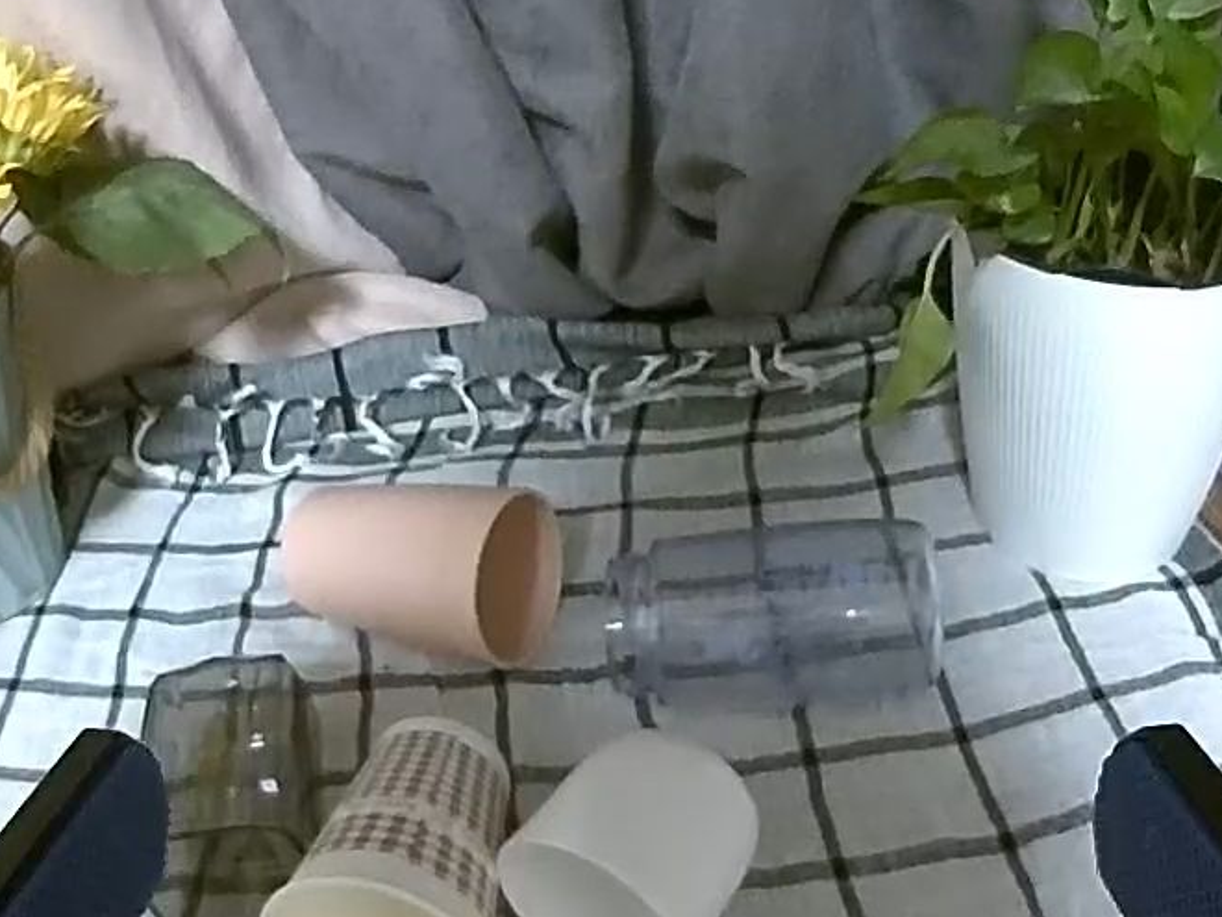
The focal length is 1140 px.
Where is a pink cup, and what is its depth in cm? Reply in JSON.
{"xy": [428, 569], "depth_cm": 43.6}
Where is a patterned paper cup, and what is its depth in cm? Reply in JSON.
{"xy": [391, 884], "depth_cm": 29.6}
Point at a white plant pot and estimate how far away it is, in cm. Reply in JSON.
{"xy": [1102, 402], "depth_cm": 40.9}
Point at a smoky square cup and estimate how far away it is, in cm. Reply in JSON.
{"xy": [237, 782], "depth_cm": 38.9}
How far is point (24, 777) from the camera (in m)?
0.421
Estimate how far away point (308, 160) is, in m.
0.629
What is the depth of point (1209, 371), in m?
0.397
